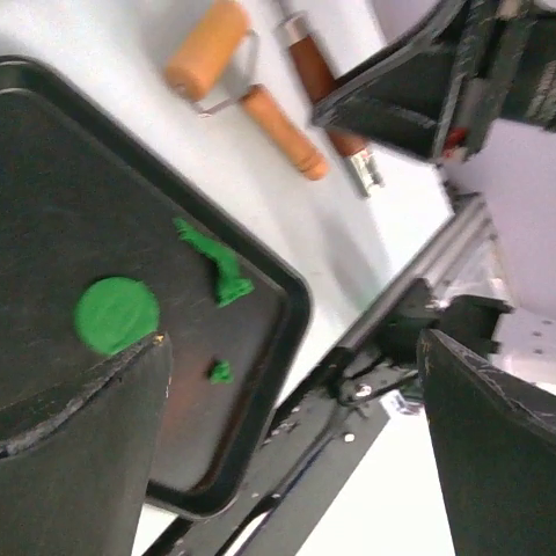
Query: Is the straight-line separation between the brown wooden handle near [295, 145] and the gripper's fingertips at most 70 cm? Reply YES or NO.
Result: YES
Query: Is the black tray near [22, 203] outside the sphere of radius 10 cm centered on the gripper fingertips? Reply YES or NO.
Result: YES
